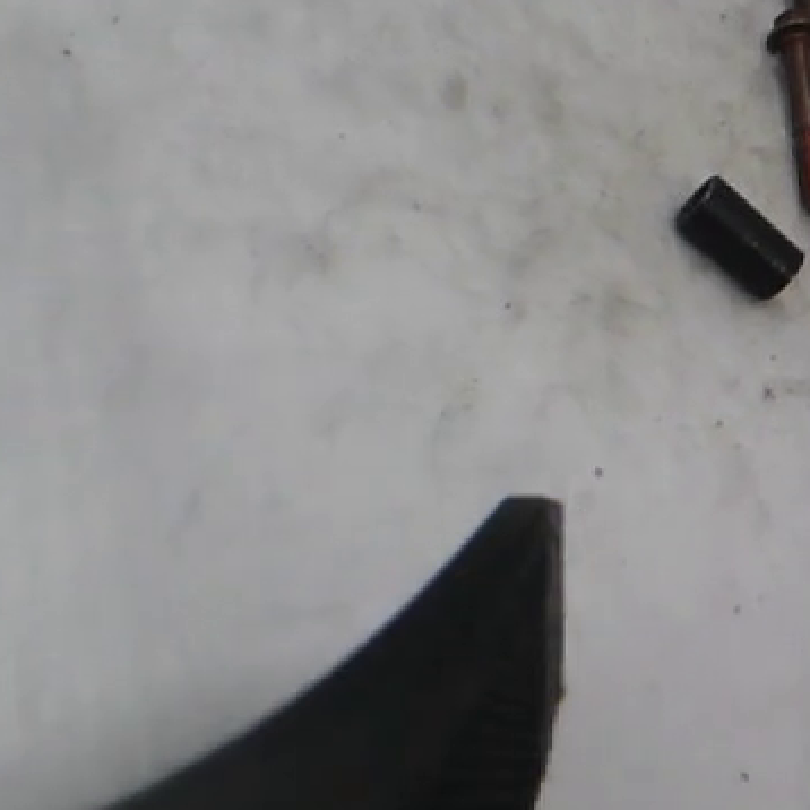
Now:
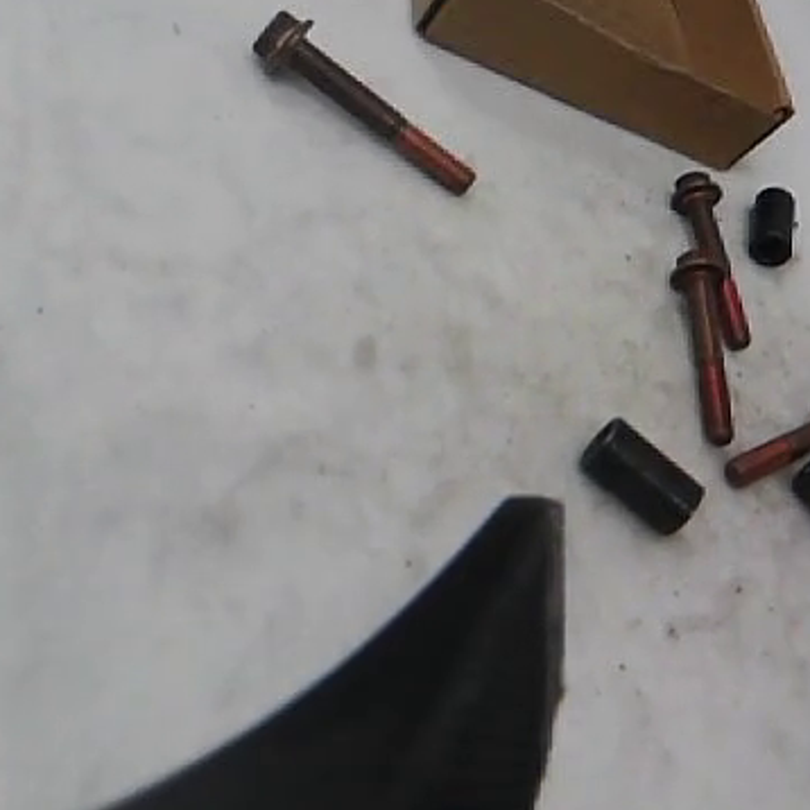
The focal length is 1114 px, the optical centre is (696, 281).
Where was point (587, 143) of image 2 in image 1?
out of view
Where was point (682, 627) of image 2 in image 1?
[778, 390]
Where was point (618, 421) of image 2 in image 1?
[716, 180]
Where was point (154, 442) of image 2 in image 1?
[243, 164]
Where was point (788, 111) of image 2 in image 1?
out of view
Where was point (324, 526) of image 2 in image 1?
[420, 263]
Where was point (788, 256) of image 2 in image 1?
out of view
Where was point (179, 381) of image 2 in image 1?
[265, 104]
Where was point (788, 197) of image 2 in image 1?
out of view
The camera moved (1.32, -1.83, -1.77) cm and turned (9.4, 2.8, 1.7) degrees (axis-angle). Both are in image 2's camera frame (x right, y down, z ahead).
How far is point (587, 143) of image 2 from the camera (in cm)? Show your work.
In image 1: out of view, so can't triangulate
Depth by eye: about 42.1 cm
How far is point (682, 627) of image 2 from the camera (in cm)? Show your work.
In image 1: (778, 390)
Lens distortion: small
With the camera's turn undone = (778, 390) rotated by (-9.4, -2.8, -1.7) degrees = (731, 577)
Shift in y = 577 - 627 = -50 px
Pixels from centre = 577 - 281 = 296 px
Depth = (focal length * move down - pixels from centre * move ahead) / shift = (1114 * (-1.83) - 296 * (-1.77)) / (-50) = (-2038.62 - (-523.92)) / (-50) = -1514.7 / (-50) = 30.3 cm
